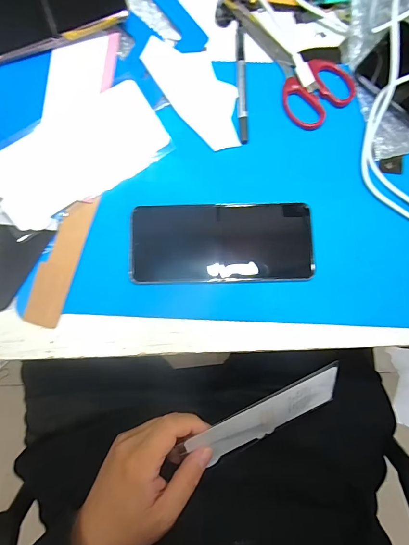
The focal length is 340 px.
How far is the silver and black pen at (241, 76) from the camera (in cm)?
32.7
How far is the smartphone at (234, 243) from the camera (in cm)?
31.0
